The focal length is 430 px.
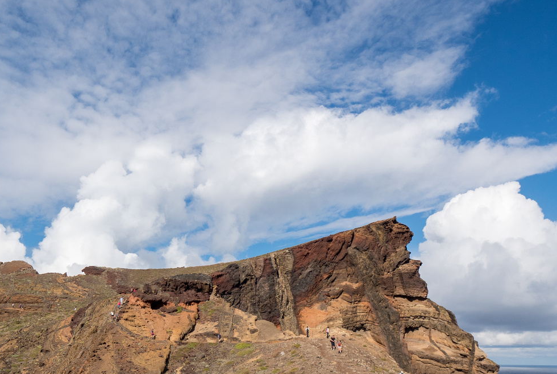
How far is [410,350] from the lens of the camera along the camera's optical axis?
2227 inches

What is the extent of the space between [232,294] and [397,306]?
2338 cm

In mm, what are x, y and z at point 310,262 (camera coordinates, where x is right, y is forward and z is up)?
(4618, 63431, -11628)

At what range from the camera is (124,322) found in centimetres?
4949

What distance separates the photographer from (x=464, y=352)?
185 feet

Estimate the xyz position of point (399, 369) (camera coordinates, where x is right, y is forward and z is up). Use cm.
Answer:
(1402, 4963, -2163)

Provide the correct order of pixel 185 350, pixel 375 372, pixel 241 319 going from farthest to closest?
1. pixel 241 319
2. pixel 185 350
3. pixel 375 372

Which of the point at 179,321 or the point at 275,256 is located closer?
the point at 179,321

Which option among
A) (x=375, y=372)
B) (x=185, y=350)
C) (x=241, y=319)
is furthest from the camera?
(x=241, y=319)

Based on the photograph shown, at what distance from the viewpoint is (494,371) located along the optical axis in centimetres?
5998

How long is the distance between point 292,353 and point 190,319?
52.2 ft

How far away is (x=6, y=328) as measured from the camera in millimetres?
59695

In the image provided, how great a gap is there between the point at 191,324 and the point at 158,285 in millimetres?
8208

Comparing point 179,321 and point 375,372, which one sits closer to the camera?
point 375,372

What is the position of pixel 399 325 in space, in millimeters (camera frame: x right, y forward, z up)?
(16208, 58183, -19178)

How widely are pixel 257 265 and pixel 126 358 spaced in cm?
2554

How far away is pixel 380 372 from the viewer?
4310cm

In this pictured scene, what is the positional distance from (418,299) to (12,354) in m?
54.0

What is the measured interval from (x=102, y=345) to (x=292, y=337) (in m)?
24.4

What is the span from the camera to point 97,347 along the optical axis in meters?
45.4

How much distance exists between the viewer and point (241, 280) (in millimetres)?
63839

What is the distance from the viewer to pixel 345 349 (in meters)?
49.6

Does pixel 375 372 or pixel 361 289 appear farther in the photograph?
pixel 361 289
